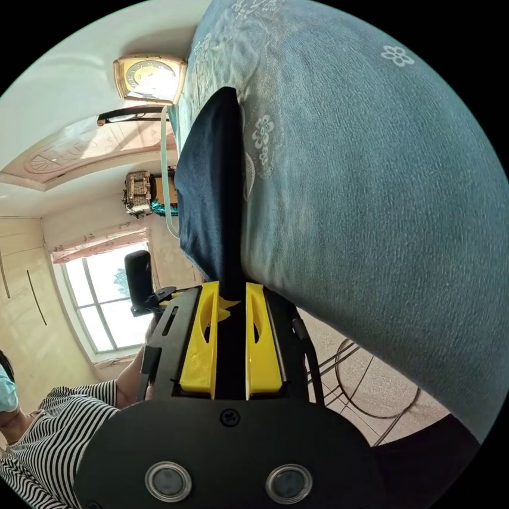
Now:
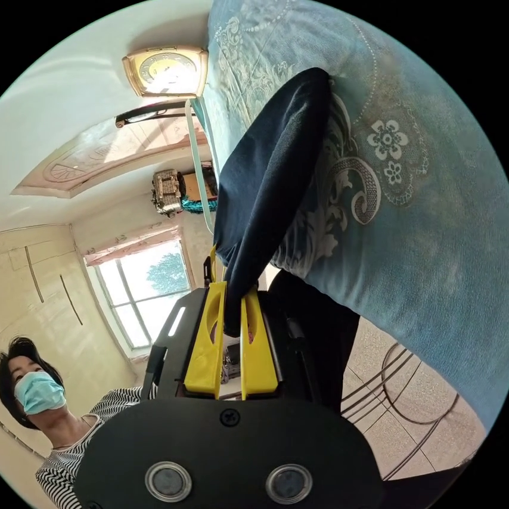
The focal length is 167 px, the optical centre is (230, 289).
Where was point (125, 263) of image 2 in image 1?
[91, 263]
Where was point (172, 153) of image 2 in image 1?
[146, 155]
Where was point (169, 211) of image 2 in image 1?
[138, 212]
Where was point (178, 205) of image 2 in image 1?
[147, 207]
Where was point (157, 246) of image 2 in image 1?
[124, 247]
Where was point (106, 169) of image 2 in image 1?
[83, 165]
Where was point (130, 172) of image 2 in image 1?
[104, 171]
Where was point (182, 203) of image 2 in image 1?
[151, 205]
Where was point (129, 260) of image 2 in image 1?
[95, 260]
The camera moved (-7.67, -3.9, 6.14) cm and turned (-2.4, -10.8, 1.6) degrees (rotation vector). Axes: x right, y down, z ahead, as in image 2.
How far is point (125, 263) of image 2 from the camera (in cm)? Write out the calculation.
Same point in image 1: (91, 263)
Lens distortion: too large to triangulate
Depth ≈ 347.8 cm
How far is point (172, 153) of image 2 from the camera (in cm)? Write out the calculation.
Same point in image 1: (146, 155)
Lens distortion: too large to triangulate
Depth ≈ 175.9 cm
